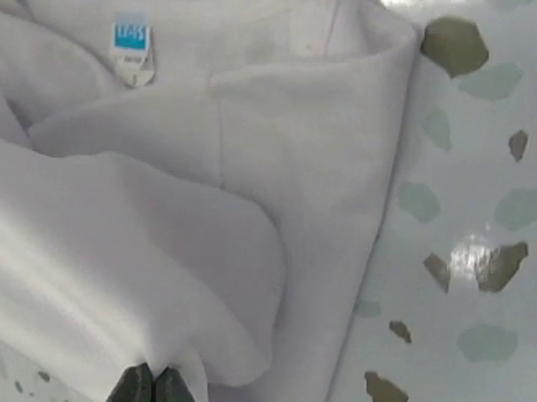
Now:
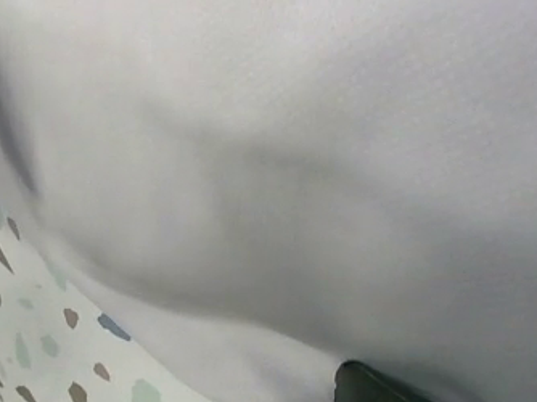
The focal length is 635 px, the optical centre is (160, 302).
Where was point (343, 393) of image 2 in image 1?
on the gripper
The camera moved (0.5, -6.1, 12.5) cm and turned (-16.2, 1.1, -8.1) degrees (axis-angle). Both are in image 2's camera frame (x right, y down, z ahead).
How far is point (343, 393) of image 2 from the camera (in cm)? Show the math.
Same point in image 1: it moves with the camera, so can't triangulate
Estimated depth ~ 14.6 cm
